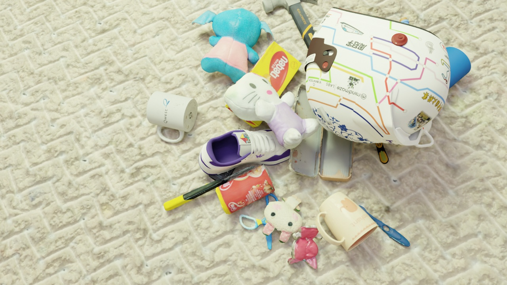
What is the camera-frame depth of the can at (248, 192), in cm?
81.8
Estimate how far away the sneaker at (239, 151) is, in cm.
81.4
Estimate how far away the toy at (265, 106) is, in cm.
79.3
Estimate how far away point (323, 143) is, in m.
0.807
